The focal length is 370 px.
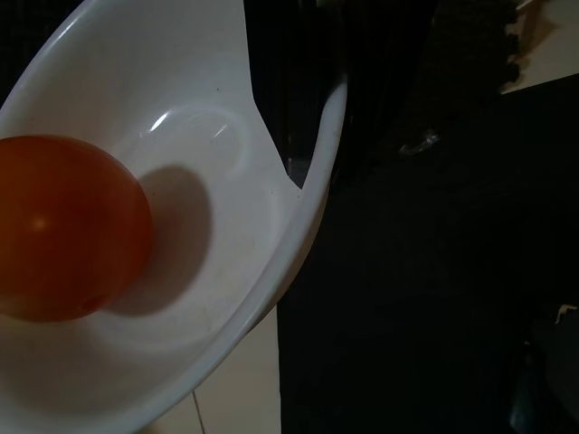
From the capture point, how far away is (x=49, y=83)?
163mm

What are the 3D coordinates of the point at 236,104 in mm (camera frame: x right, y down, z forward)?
(-22, -44, 149)

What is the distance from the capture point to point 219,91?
0.508 feet

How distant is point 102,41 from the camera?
161 millimetres

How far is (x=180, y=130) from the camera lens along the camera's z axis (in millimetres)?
164

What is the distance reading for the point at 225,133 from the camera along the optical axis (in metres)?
0.150

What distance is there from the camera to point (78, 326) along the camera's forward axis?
0.140 metres

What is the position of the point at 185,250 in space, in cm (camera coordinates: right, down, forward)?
(-4.0, 1.5, 14.2)

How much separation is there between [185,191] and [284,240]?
9.0 cm

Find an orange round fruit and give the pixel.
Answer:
[63, 227]

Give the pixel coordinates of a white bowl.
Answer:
[218, 181]

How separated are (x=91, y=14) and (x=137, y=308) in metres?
0.125

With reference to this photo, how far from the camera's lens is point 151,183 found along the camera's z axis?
161mm

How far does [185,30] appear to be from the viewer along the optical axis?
0.152m

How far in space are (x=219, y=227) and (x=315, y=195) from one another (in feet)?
0.244

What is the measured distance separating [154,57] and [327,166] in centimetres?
12.8
